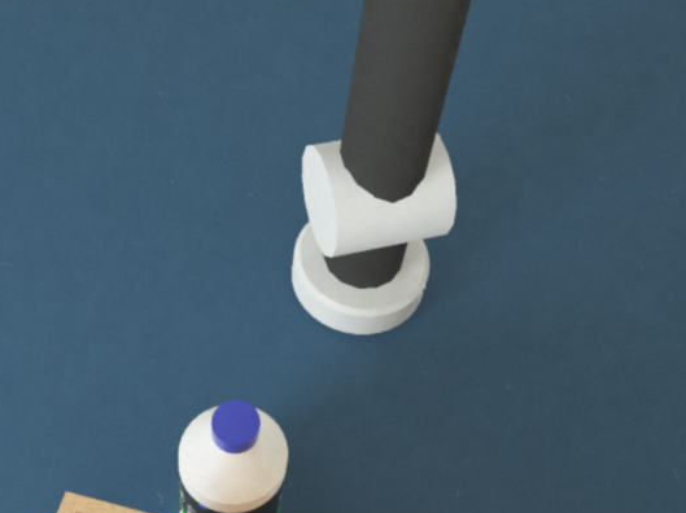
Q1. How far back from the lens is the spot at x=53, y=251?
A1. about 89.5 cm

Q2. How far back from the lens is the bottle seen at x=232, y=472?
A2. about 67.8 cm

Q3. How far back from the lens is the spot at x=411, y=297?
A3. about 86.8 cm

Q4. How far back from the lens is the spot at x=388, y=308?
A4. about 85.9 cm

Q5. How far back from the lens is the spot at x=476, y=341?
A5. about 89.1 cm

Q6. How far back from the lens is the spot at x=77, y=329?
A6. about 85.7 cm

